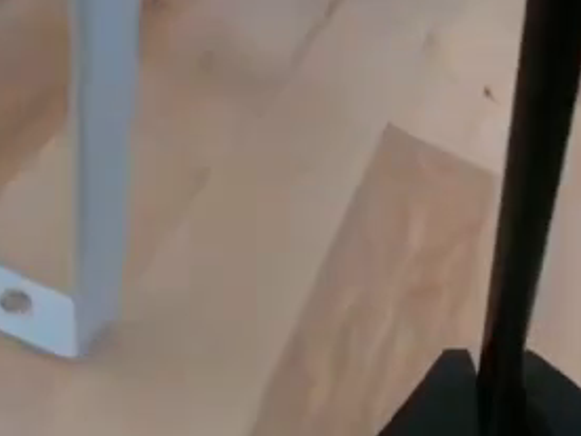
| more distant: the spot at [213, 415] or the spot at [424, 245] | the spot at [424, 245] |
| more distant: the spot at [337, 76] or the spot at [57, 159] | the spot at [337, 76] |
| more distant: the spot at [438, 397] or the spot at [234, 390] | the spot at [234, 390] |
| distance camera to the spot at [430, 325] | 247 mm |
